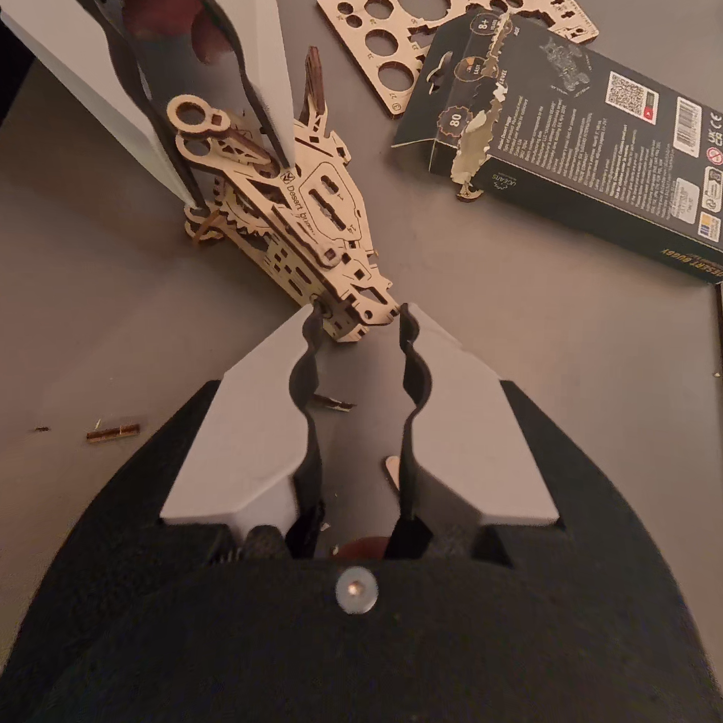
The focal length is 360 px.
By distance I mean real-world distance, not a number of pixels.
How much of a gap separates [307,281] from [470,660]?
12.7cm

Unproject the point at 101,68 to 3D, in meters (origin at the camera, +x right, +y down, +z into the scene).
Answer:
(-0.075, -0.085, 0.098)

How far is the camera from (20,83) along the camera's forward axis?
0.576 ft

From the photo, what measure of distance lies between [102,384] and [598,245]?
0.26 m

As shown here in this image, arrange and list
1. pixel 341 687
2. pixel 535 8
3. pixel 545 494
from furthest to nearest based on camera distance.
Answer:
1. pixel 535 8
2. pixel 545 494
3. pixel 341 687

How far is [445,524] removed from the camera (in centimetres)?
7.2

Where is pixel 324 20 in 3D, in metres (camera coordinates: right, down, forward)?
(-0.022, -0.205, 0.202)

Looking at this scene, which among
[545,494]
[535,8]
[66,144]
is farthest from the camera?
[535,8]

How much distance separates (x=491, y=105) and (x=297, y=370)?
16.6 centimetres

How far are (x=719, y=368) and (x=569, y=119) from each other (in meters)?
0.16

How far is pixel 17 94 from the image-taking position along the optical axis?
0.17 metres

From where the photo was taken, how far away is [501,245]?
0.634ft

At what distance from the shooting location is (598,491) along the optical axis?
6.9 centimetres

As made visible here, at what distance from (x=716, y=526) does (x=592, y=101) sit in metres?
0.23

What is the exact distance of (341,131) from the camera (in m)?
0.19

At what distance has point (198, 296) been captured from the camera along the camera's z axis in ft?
0.54

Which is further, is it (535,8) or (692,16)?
(692,16)

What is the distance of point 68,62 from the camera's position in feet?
0.32

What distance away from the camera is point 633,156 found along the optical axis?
18.3 cm

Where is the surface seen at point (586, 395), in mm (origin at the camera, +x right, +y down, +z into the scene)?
(115, 16, 185)

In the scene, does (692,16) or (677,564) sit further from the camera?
(692,16)

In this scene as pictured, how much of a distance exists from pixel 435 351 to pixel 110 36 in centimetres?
13.1

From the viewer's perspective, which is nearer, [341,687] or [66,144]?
[341,687]
